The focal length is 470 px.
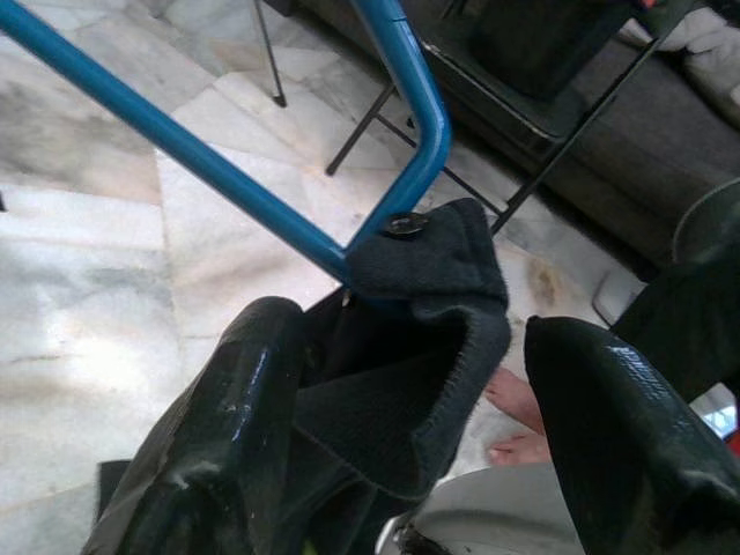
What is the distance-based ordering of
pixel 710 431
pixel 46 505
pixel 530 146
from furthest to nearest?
pixel 530 146, pixel 46 505, pixel 710 431

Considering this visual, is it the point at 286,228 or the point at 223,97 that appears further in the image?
the point at 223,97

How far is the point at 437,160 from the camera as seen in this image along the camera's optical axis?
0.378 feet

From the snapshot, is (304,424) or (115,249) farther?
(115,249)

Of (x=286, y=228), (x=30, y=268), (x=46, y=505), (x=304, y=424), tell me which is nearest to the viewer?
(x=304, y=424)

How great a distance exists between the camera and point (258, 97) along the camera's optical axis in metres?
1.29

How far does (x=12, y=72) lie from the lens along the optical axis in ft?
3.34

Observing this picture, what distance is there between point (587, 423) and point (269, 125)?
4.188ft

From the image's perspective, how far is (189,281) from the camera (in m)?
0.89

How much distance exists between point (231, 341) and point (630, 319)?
0.88m

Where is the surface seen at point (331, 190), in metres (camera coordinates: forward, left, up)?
(1.179, 0.113, 0.221)

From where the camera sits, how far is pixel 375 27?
11.6cm

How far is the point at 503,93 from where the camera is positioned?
3.318 ft

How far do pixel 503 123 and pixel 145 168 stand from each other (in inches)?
30.59

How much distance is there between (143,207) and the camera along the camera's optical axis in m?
0.95

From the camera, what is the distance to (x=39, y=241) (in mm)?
833

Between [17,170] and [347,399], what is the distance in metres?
1.07

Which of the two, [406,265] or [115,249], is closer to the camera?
[406,265]

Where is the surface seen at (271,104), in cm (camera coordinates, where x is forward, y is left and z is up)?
(129.0, 29.0, 47.9)

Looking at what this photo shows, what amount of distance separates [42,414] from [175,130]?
77.0 cm

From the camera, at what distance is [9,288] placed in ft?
2.53

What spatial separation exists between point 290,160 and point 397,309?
115.2 cm

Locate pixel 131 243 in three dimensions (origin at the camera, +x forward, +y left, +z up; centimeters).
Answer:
(89.4, 46.8, 6.7)
